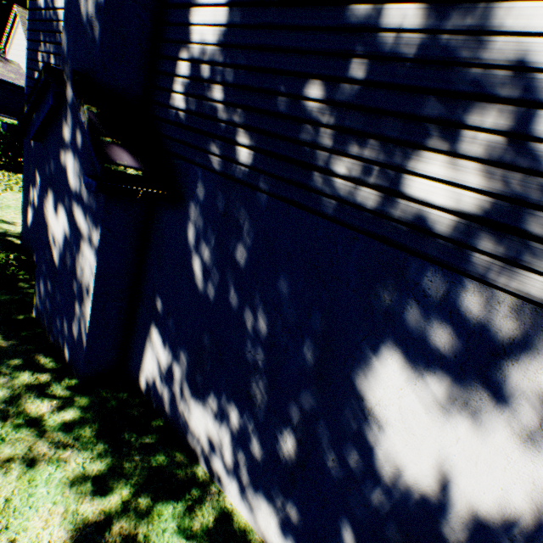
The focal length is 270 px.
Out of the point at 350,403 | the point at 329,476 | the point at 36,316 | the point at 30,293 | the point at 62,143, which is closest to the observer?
the point at 350,403

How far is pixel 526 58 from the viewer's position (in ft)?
5.01

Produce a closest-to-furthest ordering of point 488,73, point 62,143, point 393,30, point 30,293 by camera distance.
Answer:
point 488,73 → point 393,30 → point 62,143 → point 30,293

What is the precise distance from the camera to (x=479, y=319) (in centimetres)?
176

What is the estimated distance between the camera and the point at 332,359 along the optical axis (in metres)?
2.37

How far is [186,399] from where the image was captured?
361 centimetres

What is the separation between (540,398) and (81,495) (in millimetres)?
4181

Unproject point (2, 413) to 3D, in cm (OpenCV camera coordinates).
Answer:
(-333, 175, 335)

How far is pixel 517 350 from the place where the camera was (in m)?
1.67

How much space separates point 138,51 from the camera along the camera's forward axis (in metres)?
3.17

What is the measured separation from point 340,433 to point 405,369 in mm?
865

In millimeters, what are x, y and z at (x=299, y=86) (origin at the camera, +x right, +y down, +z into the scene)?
(234, -1574, 2305)

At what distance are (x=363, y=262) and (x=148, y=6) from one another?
12.2 ft

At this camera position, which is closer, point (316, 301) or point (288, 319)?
point (316, 301)

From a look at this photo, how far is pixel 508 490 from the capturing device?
5.77 feet

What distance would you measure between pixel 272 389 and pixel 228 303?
39.9 inches

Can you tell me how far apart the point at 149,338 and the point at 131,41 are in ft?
12.2

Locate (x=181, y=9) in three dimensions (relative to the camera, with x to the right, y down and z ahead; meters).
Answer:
(-1.00, -2.89, 2.99)

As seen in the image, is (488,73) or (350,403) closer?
(488,73)

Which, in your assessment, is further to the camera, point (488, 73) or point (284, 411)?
point (284, 411)

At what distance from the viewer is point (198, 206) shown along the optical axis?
123 inches

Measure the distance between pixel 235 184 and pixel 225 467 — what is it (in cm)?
332

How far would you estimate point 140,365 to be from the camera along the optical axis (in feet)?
13.7
